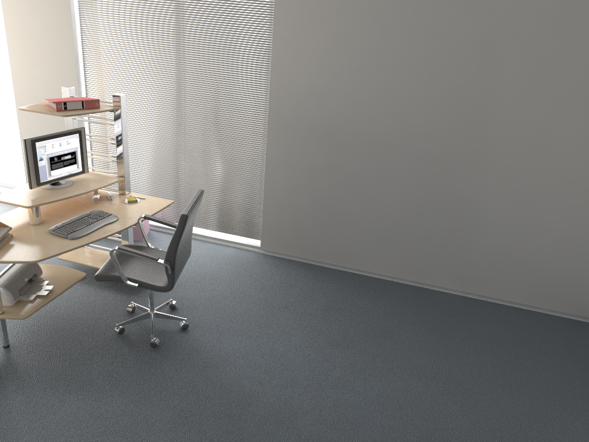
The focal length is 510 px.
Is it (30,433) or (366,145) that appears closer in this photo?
(30,433)

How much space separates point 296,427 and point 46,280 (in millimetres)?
2177

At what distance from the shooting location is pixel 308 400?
3290mm

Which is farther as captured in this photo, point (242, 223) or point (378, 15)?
point (242, 223)

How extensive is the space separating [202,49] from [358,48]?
1437 mm

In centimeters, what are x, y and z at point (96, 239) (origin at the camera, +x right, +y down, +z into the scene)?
(-137, 13, 353)

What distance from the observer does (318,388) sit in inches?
134

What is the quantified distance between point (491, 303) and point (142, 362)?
119 inches

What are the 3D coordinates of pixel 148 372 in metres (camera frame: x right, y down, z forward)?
(-0.97, 1.01, 3.41)

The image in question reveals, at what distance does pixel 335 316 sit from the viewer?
4.19 metres

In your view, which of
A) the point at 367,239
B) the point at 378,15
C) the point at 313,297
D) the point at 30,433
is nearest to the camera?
the point at 30,433

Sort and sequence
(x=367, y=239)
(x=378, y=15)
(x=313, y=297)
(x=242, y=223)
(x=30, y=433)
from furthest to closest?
(x=242, y=223)
(x=367, y=239)
(x=313, y=297)
(x=378, y=15)
(x=30, y=433)

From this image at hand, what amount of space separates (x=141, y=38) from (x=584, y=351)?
15.3ft

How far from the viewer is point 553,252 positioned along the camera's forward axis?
4.31 metres

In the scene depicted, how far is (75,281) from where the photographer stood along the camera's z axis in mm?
3851

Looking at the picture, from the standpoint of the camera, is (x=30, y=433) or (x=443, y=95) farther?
(x=443, y=95)

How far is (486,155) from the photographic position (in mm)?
4181

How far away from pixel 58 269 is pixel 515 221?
12.3ft

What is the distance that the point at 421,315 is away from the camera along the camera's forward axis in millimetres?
4302

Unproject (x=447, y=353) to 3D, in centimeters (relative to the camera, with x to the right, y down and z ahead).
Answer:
(116, 100, 386)

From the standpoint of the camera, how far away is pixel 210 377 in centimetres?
342

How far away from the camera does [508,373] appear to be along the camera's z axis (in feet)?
12.1

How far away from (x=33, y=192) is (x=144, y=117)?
5.12ft
